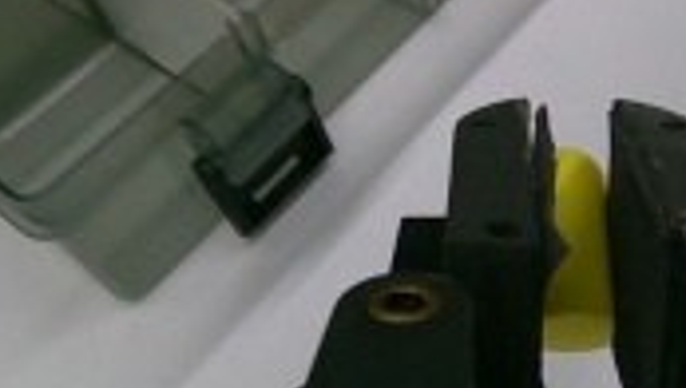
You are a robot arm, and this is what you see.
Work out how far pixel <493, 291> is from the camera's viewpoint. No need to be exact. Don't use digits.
Three inches.
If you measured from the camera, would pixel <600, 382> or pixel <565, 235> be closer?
Pixel <565, 235>.
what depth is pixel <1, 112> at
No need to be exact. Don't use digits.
Nine inches.
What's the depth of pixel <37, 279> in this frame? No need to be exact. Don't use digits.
Eight inches.
